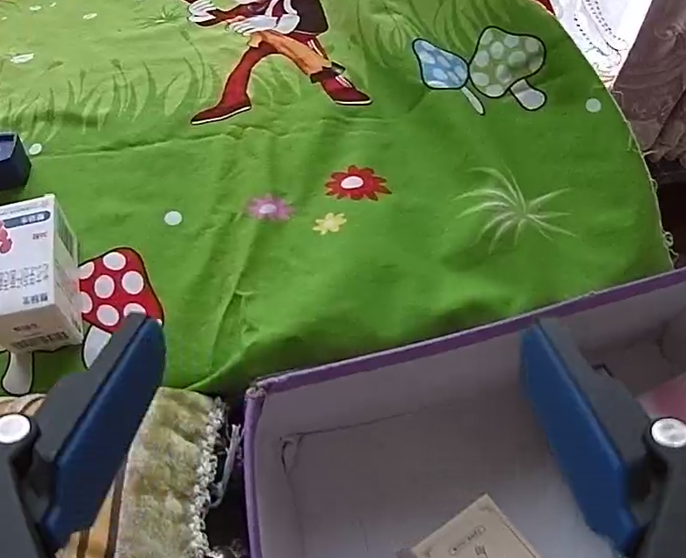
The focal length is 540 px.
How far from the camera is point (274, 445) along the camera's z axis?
268mm

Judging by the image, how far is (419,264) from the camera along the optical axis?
276 millimetres

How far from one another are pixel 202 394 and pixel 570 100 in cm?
27.9

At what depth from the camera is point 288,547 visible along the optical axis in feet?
0.829

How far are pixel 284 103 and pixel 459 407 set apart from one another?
228 mm

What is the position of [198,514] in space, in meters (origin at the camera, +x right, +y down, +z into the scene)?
(-0.055, 0.094, 0.191)

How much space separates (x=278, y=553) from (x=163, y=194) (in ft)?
0.668

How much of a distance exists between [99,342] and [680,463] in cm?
25.1

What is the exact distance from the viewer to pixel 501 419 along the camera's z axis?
0.325 m

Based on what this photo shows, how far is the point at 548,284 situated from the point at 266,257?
149mm

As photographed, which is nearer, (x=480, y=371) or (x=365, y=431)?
(x=480, y=371)

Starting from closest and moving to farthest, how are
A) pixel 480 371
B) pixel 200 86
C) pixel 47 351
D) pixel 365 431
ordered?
1. pixel 47 351
2. pixel 480 371
3. pixel 365 431
4. pixel 200 86

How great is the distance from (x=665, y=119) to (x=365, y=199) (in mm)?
911

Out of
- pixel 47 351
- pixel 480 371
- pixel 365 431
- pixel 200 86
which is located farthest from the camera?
pixel 200 86

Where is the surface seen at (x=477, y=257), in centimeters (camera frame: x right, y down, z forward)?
(7.0, -1.0, 27.9)

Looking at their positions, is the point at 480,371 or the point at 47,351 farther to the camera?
the point at 480,371

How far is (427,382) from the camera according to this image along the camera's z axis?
0.285 metres

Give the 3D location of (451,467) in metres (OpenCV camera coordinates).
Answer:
(0.065, 0.117, 0.313)

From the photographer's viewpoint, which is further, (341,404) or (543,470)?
(543,470)

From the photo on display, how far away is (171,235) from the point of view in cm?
28.5

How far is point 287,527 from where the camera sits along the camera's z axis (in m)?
0.261

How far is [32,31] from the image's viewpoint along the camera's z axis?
1.283ft

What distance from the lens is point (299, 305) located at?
256 mm
